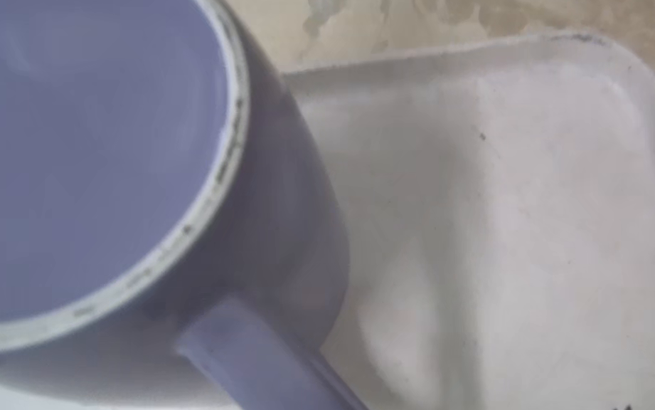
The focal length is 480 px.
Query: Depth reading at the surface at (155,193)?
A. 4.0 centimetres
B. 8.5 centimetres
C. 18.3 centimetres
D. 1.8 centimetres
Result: B
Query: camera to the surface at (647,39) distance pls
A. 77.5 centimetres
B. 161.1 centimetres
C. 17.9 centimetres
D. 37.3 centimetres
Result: C
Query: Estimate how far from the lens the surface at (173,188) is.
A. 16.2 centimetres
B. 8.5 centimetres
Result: B
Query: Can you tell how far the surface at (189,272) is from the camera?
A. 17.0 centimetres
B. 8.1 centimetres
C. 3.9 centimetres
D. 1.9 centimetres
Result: B
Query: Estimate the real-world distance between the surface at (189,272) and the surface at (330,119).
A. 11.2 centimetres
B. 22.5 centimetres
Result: A
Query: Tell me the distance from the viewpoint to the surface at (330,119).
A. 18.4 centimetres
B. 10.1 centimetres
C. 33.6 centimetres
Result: A
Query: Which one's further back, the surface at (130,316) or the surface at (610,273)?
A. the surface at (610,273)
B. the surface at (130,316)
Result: A
